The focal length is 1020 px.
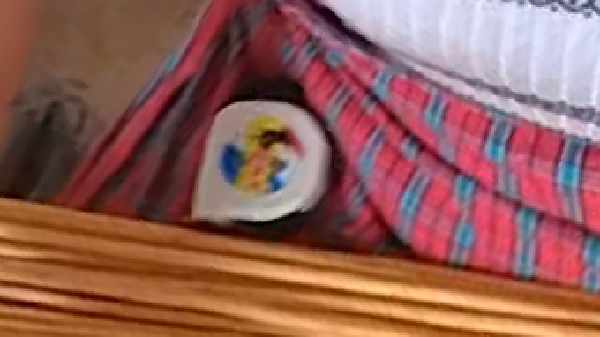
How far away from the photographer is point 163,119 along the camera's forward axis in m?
0.456

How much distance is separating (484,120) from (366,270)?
7.8 centimetres

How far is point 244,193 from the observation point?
405mm

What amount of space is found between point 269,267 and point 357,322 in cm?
4.1

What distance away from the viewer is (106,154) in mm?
467

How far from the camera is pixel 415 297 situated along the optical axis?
382mm

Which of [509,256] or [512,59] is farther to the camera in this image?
[509,256]

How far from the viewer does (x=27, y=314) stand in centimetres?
39.4

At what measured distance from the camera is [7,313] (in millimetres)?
393

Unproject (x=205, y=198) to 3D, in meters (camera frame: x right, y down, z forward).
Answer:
(-0.037, 0.012, 0.406)

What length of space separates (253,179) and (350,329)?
0.072 meters

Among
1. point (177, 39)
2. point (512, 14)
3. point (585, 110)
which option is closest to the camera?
point (512, 14)

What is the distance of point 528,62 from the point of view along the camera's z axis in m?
0.253

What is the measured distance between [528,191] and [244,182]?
11.5cm

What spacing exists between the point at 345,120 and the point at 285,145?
2.6 cm

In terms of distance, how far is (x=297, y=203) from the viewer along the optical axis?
403mm

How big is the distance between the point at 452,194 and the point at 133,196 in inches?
5.42

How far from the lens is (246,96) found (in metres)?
0.432

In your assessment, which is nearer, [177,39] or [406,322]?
[406,322]

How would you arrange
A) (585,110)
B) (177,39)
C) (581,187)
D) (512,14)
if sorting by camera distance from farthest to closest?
(177,39) → (581,187) → (585,110) → (512,14)

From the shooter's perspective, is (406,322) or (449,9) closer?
(449,9)

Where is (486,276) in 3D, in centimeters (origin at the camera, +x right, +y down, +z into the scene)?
(7.0, 4.1, 38.3)

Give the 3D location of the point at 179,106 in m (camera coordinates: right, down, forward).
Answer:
(-0.053, -0.027, 0.454)
